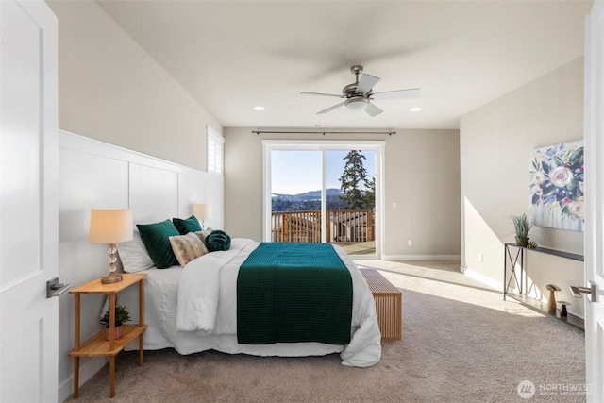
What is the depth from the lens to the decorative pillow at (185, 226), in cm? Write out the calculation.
Edges: (174, 226), (199, 222)
True size parallel to the image plane ≈ 28.3 cm
Apparent size = √((199 − 174)² + (226 − 222)²) = 25 px
Focal length ≈ 280 px
Depth = focal length × true size / apparent size = 280 × 28.3 / 25 = 317.0 cm
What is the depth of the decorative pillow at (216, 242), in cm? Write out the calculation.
Edges: (204, 241), (231, 241)
True size parallel to the image plane ≈ 28.6 cm
Apparent size = 231 − 204 = 27 px
Depth = focal length × true size / apparent size = 280 × 28.6 / 27 = 296.6 cm
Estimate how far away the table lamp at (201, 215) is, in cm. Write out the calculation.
Edges: (203, 202), (203, 229)
True size parallel to the image plane ≈ 36.7 cm
Apparent size = 229 − 202 = 27 px
Depth = focal length × true size / apparent size = 280 × 36.7 / 27 = 380.6 cm
